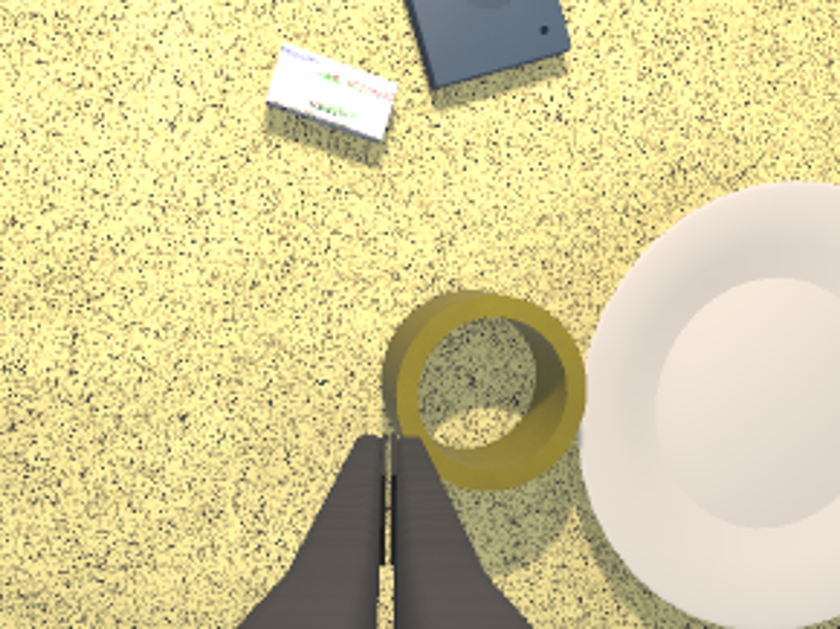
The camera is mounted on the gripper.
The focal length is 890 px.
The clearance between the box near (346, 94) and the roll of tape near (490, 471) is 8.6 cm.
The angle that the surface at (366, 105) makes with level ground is 0°.
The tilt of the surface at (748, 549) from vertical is 72°.
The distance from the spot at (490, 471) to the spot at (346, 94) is 19.9 cm.
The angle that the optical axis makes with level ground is 78°.
